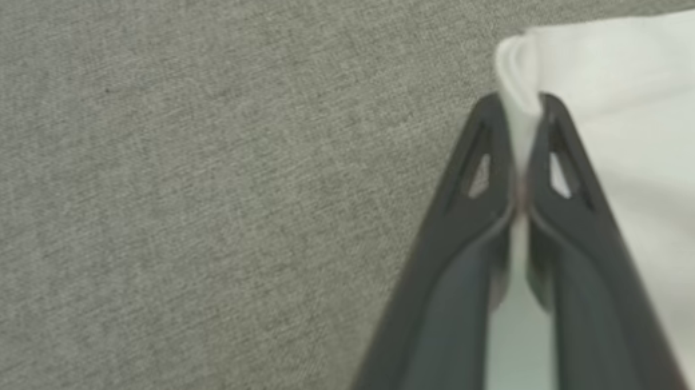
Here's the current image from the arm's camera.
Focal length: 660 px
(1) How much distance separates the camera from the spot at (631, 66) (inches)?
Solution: I'd estimate 5.7 inches.
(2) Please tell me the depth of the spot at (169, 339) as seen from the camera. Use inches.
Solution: Roughly 6.5 inches.
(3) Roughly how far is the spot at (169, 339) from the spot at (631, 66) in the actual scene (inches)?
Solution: 4.9 inches
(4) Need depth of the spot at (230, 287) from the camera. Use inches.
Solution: I'd estimate 6.5 inches.
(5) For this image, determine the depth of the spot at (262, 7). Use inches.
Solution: I'd say 7.4 inches.
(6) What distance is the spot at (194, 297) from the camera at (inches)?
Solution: The spot at (194, 297) sits about 6.6 inches away.
